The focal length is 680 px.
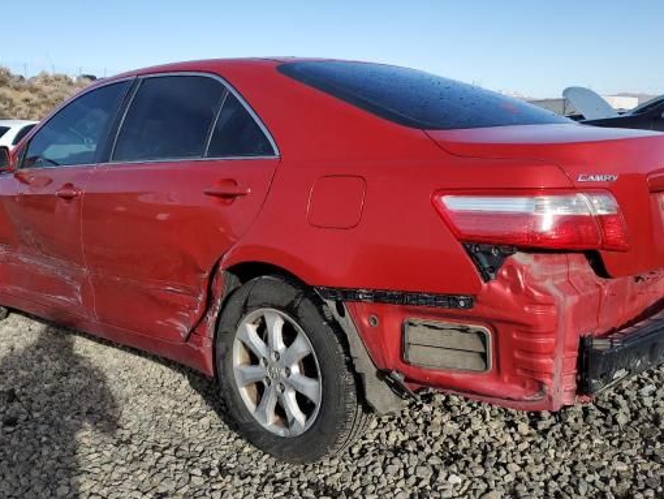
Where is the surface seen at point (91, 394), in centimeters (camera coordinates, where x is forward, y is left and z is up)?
(347, 124, -75)

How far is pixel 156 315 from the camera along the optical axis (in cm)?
310

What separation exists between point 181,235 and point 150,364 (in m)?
1.28

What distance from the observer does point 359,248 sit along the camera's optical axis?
2.31 m

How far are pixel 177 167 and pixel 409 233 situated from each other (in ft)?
4.10

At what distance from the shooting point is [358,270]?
2312mm

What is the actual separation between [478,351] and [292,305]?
0.73 metres

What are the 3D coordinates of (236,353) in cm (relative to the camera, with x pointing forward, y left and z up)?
(280, 40, -43)

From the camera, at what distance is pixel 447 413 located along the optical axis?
3130 mm

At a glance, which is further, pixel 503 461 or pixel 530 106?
pixel 530 106

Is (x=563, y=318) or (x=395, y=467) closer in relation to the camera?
(x=563, y=318)

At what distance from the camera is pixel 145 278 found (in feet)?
10.2

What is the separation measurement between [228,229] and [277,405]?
0.75 m

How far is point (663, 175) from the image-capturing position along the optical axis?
2.38m

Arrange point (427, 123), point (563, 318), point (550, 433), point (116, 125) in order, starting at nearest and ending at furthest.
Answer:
point (563, 318) → point (427, 123) → point (550, 433) → point (116, 125)

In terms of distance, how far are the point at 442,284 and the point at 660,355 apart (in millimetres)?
892

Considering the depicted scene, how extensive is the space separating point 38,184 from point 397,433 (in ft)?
7.87

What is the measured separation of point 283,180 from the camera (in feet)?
8.41

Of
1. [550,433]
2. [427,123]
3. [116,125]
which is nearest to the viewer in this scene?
[427,123]

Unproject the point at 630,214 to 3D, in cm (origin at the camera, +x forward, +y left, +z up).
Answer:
(219, -96, 11)

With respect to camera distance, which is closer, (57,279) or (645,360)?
(645,360)

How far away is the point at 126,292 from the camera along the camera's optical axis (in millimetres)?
3212

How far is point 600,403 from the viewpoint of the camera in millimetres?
3155
